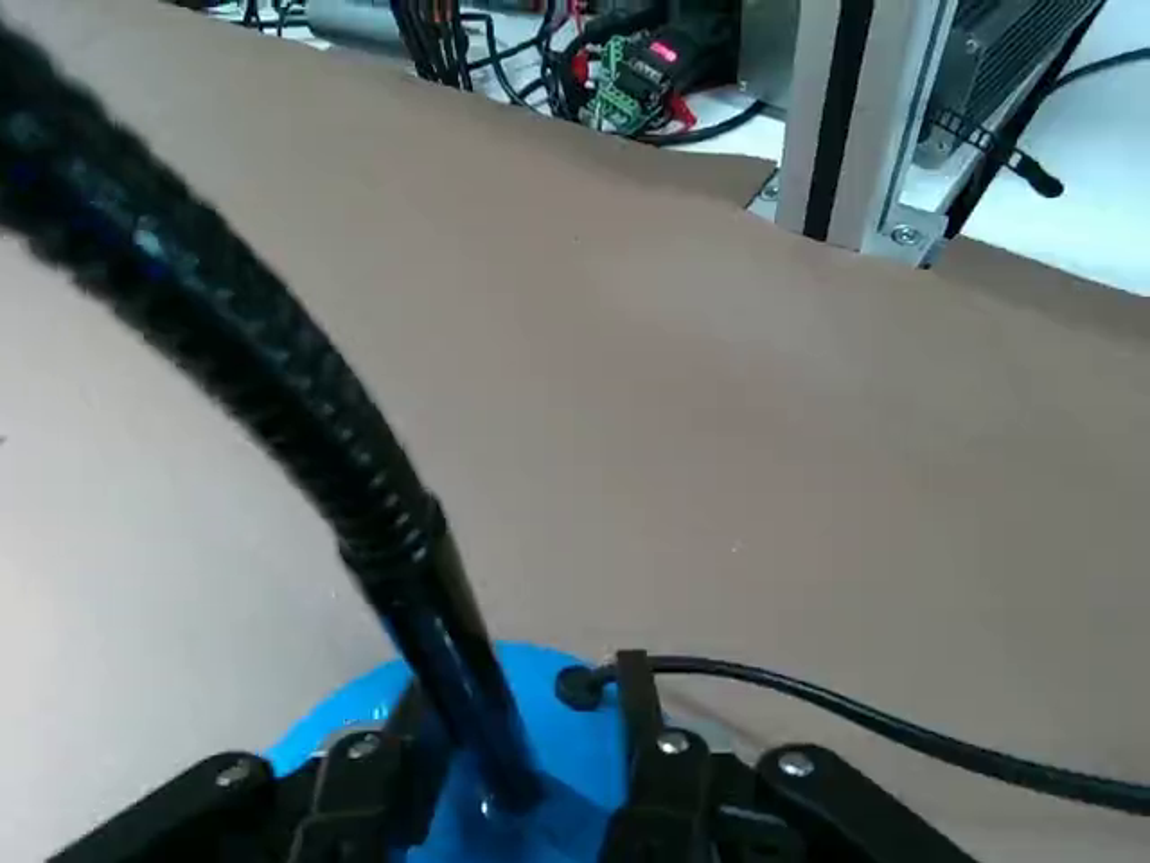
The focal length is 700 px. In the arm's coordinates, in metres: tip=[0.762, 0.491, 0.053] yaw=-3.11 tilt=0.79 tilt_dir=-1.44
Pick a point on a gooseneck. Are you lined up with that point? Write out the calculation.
Gooseneck: pixel (272, 414)
Where the gripper would land if lowered straight down: (542, 685)
Gap right in the image ≈ -0.002 m
Gap up in the image ≈ -0.020 m (as if seen from straight overhead; perspective puts the point's pixel above the landing spot)
Image right, in the arm's axes = (cos(yaw), sin(yaw)) = (cos(-3.11), sin(-3.11)) = (-1.000, -0.032)
Image up, in the arm's axes = (-sin(yaw), cos(yaw)) = (0.032, -1.000)
Move = gap right · image right + gap up · image up = -0.002 · (-1.000, -0.032) + (-0.020) · (0.032, -1.000) = (0.001, 0.020) m
Goal = tip + move = (0.762, 0.491) + (0.001, 0.020) = (0.763, 0.511) m
Length of the move = √(0.001² + 0.020²) = 0.02002 m
Lined up (within 0.02 m)? 0.02002 ≥ 0.02, so no
